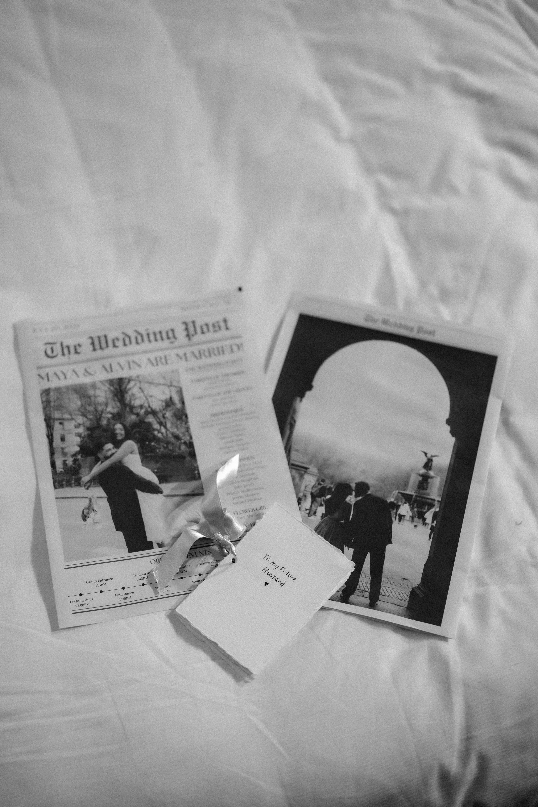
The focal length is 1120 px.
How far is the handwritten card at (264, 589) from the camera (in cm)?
99.5
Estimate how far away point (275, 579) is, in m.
0.991
